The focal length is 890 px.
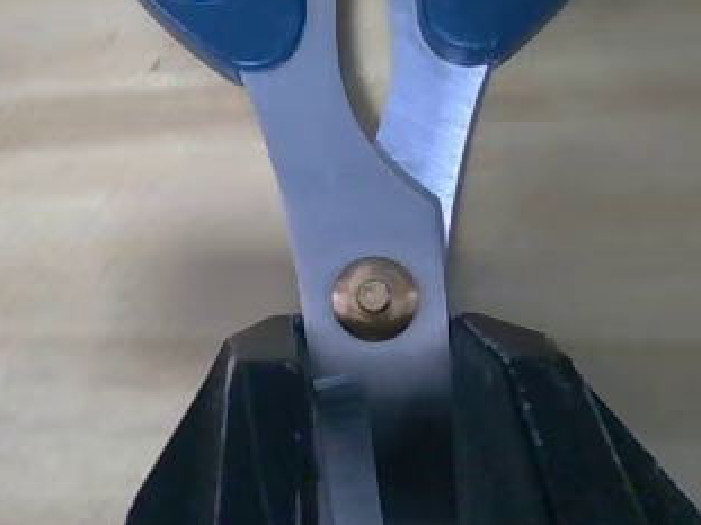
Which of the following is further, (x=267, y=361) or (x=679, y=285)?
(x=679, y=285)

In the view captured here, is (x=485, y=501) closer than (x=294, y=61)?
Yes

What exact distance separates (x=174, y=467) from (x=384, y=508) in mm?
34

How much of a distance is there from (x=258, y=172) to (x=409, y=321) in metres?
0.030

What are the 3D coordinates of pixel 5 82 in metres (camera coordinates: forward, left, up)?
(0.119, 0.047, 0.025)

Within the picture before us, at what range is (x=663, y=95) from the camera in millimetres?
115

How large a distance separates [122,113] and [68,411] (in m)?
0.040

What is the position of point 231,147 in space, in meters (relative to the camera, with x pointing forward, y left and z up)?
(0.118, 0.016, 0.015)

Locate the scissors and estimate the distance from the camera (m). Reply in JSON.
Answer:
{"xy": [364, 156], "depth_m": 0.106}

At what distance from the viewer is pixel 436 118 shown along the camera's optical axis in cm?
10.8

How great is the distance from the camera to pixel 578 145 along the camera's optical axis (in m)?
0.115

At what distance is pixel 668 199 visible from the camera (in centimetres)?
11.4

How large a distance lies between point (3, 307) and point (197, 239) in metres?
0.028

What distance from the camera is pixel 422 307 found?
103 millimetres

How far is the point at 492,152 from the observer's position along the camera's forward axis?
0.116m

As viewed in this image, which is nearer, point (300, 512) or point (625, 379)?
point (300, 512)

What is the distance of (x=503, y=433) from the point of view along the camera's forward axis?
0.268 feet

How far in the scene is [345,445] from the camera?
0.332 ft
